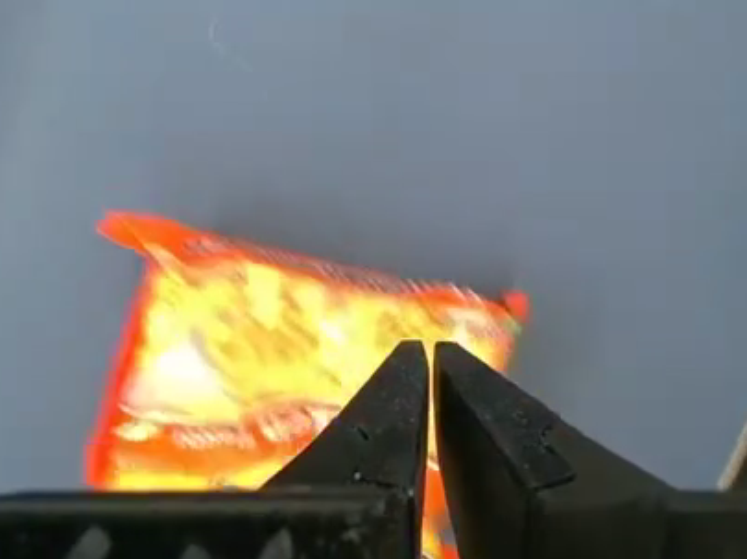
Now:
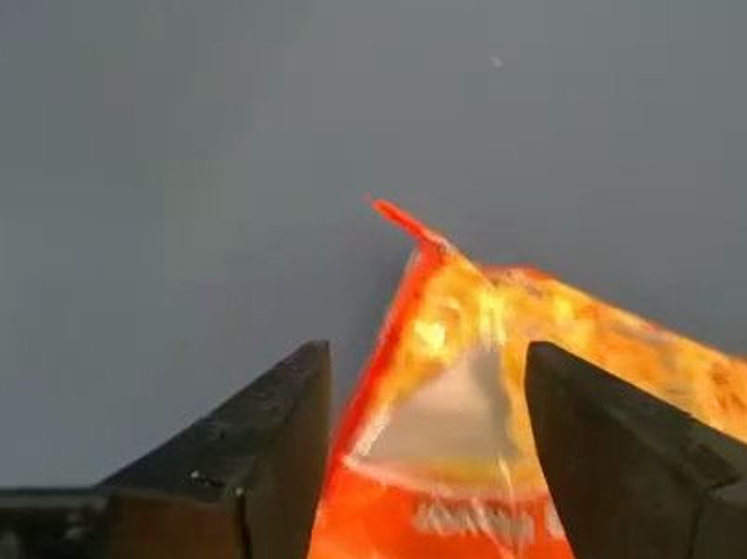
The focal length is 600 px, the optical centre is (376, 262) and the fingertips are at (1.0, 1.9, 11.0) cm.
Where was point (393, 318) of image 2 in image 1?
[136, 310]
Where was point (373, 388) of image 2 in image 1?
[131, 360]
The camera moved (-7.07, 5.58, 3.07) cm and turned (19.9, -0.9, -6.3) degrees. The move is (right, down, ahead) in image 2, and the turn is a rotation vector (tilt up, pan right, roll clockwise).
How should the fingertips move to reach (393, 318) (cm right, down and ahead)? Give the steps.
Match in image 1: (136, 310)
Lens distortion: small
Without the rotation = (136, 310) rotated by (-19.9, 0.9, 6.3) degrees = (111, 504)
Disparity in x = 111 - 393 = -282 px
Pixels from centre = 111 - 376 = -265 px
Depth = (focal length × move right - pixels from centre × move ahead) / disparity = (600 × (-7.07) - (-265) × 3.07) / (-282) = (-4242 - (-813.55)) / (-282) = -3428.45 / (-282) = 12.2 cm
Right of the camera = (x - centre x) × depth / focal length = (393 - 376) × 12.2 / 600 = 0.3 cm
Down from the camera = (y - centre y) × depth / focal length = (318 - 262) × 12.2 / 600 = 1.1 cm
From the fingertips = (right, down, depth) - fingertips = (0.3, 1.1, 12.2) - (1.0, 1.9, 11.0) = (-0.7, -0.8, 1.2) cm
Between the fingers? maybe
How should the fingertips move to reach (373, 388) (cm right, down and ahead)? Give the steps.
Match in image 1: (131, 360)
Lens distortion: small
Without the rotation = (131, 360) rotated by (-19.9, 0.9, 6.3) degrees = (91, 563)
Disparity in x = 91 - 373 = -282 px
Pixels from centre = 91 - 376 = -285 px
Depth = (focal length × move right - pixels from centre × move ahead) / disparity = (600 × (-7.07) - (-285) × 3.07) / (-282) = (-4242 - (-874.95)) / (-282) = -3367.05 / (-282) = 11.9 cm
Right of the camera = (x - centre x) × depth / focal length = (373 - 376) × 11.9 / 600 = -0.1 cm
Down from the camera = (y - centre y) × depth / focal length = (388 - 262) × 11.9 / 600 = 2.5 cm
From the fingertips = (right, down, depth) - fingertips = (-0.1, 2.5, 11.9) - (1.0, 1.9, 11.0) = (-1.1, 0.6, 0.9) cm
Between the fingers? maybe
